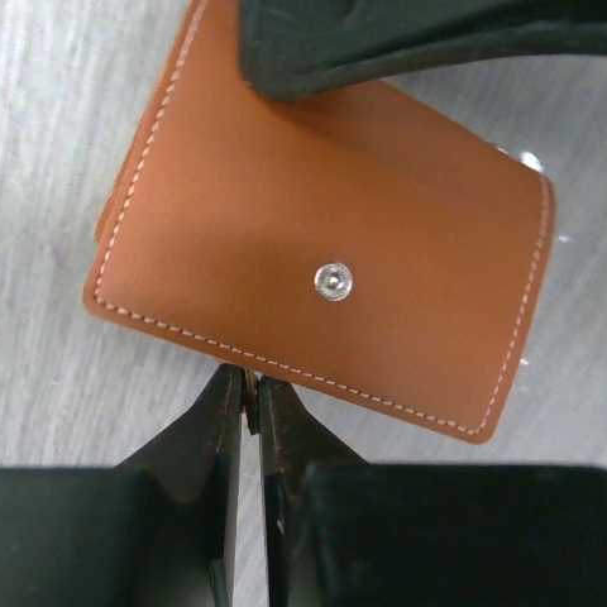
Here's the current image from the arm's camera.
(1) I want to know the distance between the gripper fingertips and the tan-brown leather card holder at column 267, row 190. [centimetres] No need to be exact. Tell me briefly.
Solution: Distance is 5 cm.
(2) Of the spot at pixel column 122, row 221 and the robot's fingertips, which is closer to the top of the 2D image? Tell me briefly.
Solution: The spot at pixel column 122, row 221 is closer to the top edge than the robot's fingertips.
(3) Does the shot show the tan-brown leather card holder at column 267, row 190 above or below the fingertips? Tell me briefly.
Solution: The tan-brown leather card holder at column 267, row 190 appears above the fingertips in the shot.
